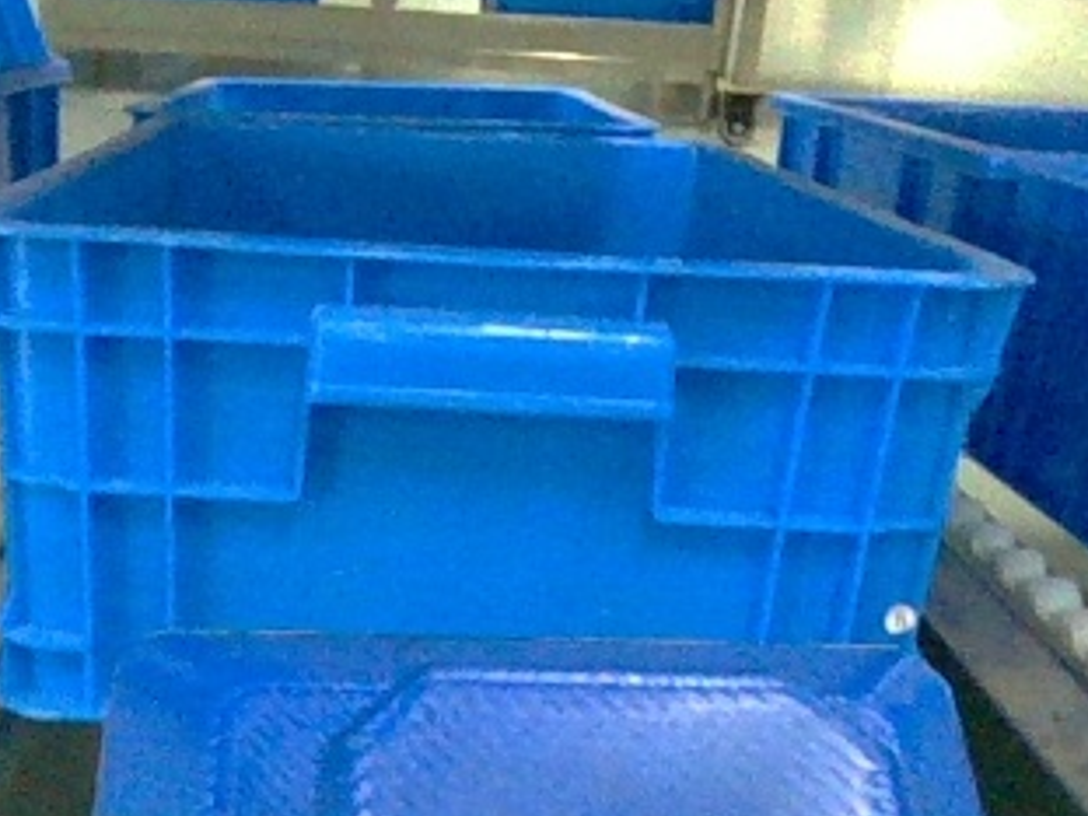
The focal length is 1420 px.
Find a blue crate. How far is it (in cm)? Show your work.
Pixel: (358, 379)
Edge pixels: (6, 427), (997, 351)
Apparent span = sqrt((997 - 6)**2 + (427 - 351)**2) = 994 px
True span ~ 29.3 cm
Depth = focal length * true span / apparent span = 1420 * 29.3 / 994 = 41.9 cm
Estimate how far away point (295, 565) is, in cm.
43.9
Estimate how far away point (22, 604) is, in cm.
44.9
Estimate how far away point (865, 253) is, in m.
0.524
